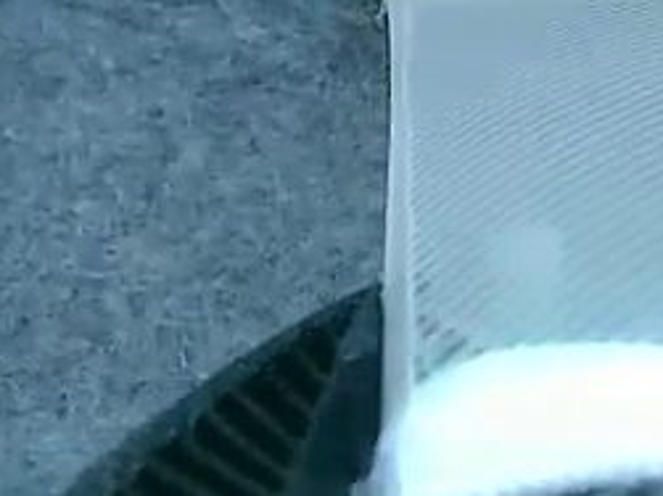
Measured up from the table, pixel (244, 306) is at 0 mm.
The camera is 276 mm above the table.
